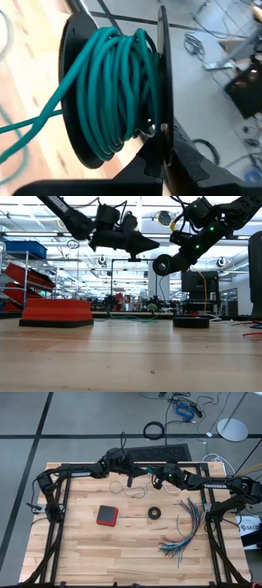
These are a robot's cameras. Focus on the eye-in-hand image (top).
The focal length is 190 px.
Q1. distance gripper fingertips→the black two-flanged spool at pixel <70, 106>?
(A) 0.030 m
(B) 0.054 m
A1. B

